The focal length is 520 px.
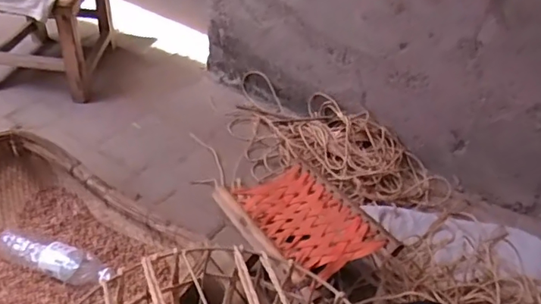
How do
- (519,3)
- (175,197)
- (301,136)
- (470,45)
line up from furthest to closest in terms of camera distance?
(301,136) → (175,197) → (470,45) → (519,3)

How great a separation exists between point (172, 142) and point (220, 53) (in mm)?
325

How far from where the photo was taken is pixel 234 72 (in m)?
1.594

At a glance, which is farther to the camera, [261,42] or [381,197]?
[261,42]

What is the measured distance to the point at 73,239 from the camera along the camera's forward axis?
1093 mm

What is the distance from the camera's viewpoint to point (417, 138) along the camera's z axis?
1.359 m

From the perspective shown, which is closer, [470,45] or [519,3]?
[519,3]

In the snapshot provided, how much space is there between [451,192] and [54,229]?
3.061ft

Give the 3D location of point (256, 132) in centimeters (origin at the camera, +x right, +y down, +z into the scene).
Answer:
(-3.8, -5.5, 143.9)

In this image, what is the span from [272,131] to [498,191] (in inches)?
24.18

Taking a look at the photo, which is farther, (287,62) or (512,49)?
(287,62)

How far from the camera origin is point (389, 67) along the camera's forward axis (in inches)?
50.40

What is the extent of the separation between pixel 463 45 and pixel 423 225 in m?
0.426

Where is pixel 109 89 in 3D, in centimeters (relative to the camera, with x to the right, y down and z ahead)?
(-46.9, -18.4, 154.2)

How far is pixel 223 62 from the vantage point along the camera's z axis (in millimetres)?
1559

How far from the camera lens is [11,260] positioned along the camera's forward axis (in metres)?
1.054

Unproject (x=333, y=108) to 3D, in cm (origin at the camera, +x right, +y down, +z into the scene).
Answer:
(17.3, -12.0, 142.9)

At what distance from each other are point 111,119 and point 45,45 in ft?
1.560

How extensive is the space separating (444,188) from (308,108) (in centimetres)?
43.3

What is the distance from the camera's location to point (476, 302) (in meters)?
1.044

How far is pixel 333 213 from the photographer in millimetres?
982

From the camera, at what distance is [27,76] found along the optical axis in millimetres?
1594

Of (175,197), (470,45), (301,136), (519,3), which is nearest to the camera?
(519,3)
